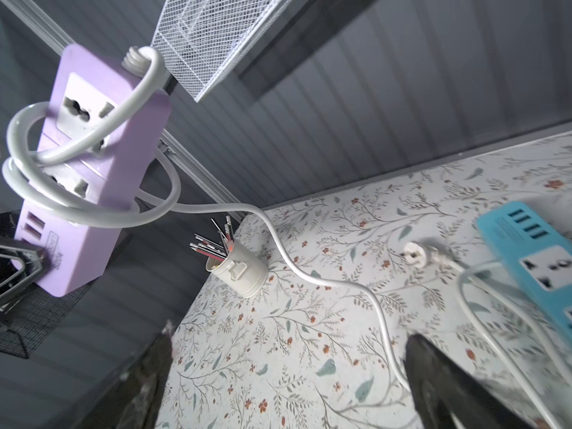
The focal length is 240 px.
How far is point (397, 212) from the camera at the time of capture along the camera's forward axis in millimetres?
432

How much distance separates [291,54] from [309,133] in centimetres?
16.3

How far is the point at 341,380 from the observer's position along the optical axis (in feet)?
1.045

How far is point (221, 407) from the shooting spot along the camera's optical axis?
0.427 m

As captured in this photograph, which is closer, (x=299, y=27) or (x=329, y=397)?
(x=329, y=397)

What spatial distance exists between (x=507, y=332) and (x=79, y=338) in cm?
87.2

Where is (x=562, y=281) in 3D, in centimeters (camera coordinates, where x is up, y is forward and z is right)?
(-5.5, 20.8, 24.3)

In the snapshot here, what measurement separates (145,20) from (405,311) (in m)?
0.726

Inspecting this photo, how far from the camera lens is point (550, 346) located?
0.700 feet

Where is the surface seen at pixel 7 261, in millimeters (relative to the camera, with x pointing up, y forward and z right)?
(-31, 172, -194)

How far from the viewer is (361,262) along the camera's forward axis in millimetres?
415

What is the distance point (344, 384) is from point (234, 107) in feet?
1.911

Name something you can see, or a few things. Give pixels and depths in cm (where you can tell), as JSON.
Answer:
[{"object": "white cord", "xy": [94, 219]}, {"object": "blue power strip", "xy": [566, 294], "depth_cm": 20.2}]

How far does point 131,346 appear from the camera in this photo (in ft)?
2.307

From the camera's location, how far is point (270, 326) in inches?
18.52

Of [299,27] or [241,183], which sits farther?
[241,183]

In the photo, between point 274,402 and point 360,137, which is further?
point 360,137

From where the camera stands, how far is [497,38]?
1.015ft
